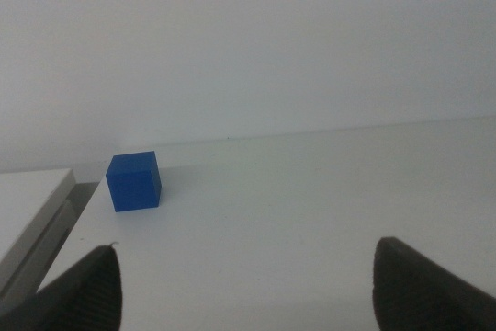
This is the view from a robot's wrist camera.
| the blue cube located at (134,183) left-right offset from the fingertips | Left by 11.4 centimeters. |
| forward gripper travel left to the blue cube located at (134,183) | 33.1 centimeters. |
